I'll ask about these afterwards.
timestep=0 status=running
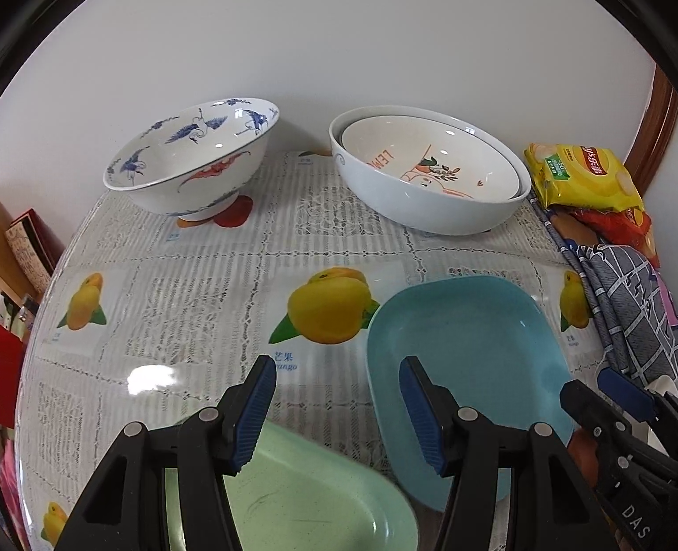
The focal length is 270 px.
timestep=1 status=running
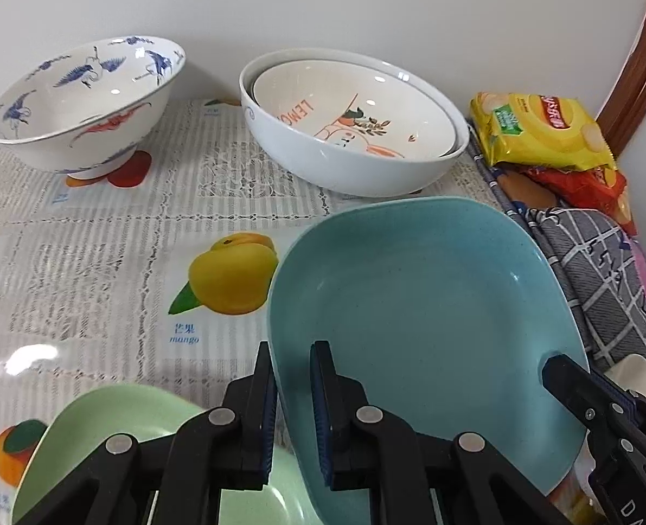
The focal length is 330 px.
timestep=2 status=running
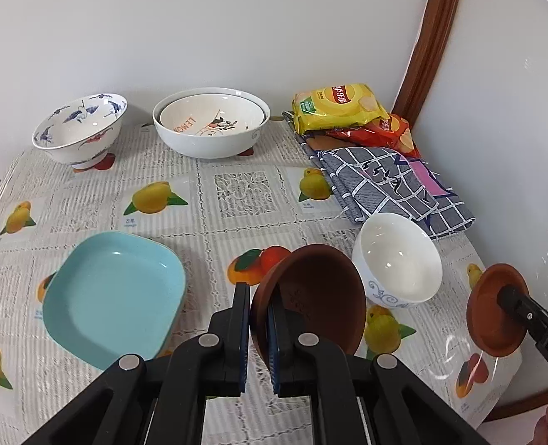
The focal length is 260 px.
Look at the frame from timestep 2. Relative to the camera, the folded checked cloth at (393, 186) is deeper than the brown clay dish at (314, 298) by 0.263 metres.
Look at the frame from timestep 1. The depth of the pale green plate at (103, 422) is 0.122 metres.
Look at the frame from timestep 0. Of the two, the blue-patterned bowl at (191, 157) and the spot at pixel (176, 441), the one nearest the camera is the spot at pixel (176, 441).
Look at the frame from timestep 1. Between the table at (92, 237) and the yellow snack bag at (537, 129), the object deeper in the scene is the yellow snack bag.
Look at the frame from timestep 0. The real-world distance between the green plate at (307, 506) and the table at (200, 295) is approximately 0.165 metres.
